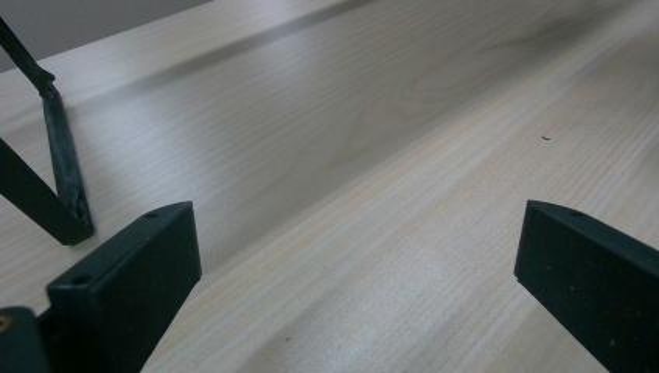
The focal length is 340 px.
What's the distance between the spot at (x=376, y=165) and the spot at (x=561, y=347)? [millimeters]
93 millimeters.
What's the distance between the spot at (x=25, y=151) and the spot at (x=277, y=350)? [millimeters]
212 millimeters.
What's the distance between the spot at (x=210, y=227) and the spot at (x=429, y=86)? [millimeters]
146 millimeters.
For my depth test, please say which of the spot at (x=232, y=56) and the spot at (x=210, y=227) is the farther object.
The spot at (x=232, y=56).
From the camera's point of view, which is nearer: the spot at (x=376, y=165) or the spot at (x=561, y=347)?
The spot at (x=561, y=347).
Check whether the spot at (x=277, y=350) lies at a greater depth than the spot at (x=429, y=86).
No.
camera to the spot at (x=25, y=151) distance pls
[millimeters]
205 millimeters.
